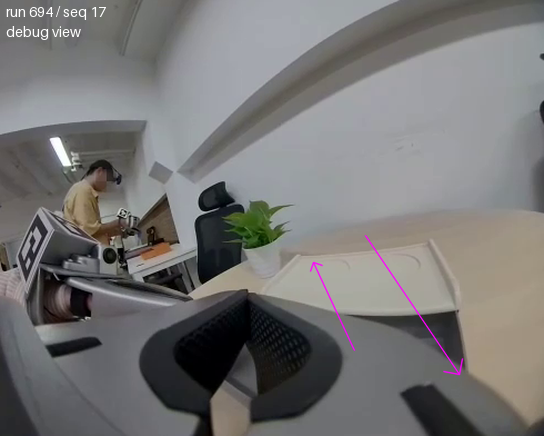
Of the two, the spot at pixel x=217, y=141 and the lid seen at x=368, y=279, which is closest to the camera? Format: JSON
{"answer": "lid seen at x=368, y=279"}
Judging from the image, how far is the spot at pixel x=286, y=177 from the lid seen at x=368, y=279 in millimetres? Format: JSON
{"answer_mm": 760}
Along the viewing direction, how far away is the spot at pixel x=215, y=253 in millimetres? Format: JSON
{"answer_mm": 1151}
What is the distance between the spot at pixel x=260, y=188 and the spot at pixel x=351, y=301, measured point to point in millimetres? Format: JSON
{"answer_mm": 917}
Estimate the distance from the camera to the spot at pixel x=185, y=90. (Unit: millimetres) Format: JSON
{"answer_mm": 1027}
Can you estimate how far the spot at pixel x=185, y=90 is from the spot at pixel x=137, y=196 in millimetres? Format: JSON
{"answer_mm": 3494}
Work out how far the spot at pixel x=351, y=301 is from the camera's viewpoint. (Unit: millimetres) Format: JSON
{"answer_mm": 188}
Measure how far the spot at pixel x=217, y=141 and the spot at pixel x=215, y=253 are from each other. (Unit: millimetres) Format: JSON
{"answer_mm": 822}
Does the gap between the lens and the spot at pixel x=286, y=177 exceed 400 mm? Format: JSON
{"answer": true}
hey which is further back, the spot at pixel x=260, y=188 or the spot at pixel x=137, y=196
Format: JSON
{"answer": "spot at pixel x=137, y=196"}
